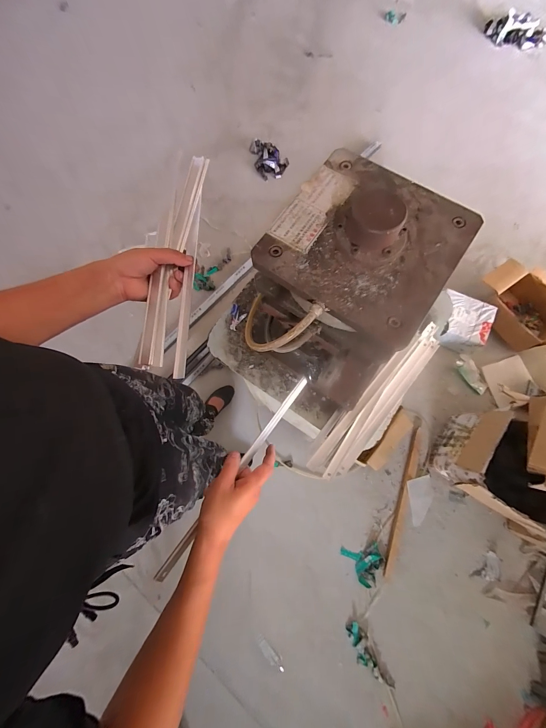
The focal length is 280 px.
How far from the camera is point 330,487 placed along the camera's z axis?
1420 mm

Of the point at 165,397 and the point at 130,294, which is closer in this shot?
the point at 130,294

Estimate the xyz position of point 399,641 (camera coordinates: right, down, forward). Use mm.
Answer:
(536, 1181, 1200)

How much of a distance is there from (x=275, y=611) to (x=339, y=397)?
4.191ft

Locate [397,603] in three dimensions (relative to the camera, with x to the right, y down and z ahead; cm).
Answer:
(54.4, 105.2, 124.0)

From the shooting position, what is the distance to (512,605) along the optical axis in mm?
1222

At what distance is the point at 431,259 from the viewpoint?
1.158 ft

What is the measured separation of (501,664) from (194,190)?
203.1cm

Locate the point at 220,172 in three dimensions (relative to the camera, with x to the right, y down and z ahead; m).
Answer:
(-0.334, -1.215, 1.790)

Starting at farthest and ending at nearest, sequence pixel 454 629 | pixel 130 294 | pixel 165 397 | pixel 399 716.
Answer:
pixel 454 629
pixel 399 716
pixel 165 397
pixel 130 294

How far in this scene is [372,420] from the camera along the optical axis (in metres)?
0.555

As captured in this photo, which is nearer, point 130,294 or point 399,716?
point 130,294

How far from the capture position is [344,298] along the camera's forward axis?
340 mm

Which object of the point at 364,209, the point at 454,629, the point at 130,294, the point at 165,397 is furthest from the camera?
the point at 454,629

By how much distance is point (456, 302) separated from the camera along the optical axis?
4.607 feet

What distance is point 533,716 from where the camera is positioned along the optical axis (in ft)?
3.706

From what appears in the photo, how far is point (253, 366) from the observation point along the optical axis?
1.973 ft

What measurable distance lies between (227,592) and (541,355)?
196.9cm

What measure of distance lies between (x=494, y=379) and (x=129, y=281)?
172.0cm

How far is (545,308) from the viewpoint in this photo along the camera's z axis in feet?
4.685

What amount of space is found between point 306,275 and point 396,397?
344mm

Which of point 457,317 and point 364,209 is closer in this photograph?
point 364,209

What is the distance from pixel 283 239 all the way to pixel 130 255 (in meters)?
0.214
